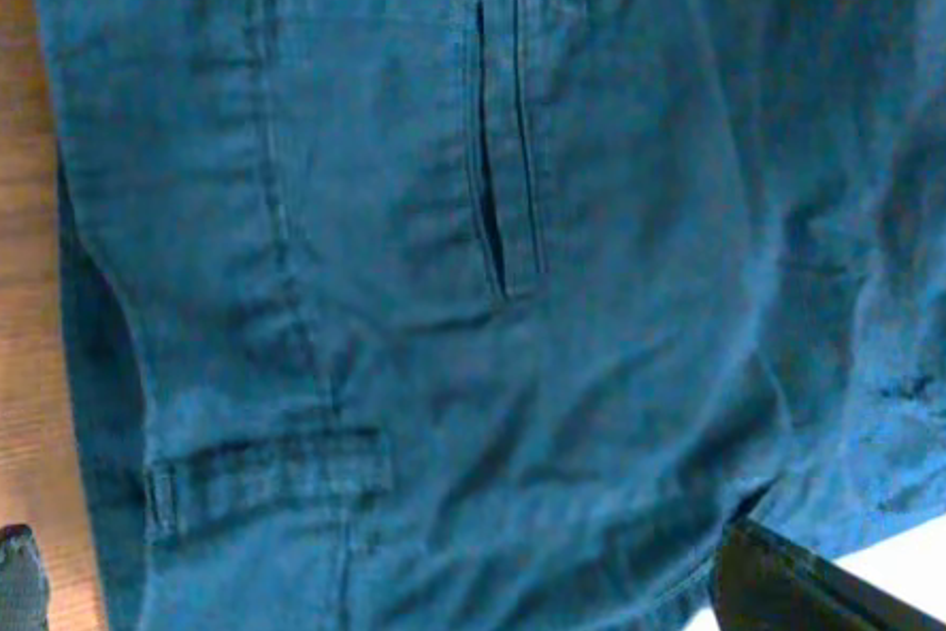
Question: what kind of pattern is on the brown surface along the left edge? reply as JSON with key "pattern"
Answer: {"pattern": "wood grain"}

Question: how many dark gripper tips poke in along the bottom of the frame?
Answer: two of them

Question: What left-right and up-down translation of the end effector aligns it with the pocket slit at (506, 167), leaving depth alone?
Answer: right: 3.2 centimetres and up: 2.8 centimetres

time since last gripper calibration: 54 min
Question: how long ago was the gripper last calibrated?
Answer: 54 min ago

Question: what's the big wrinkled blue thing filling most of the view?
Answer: It's a piece of clothing made of blue fabric with stitched seams.

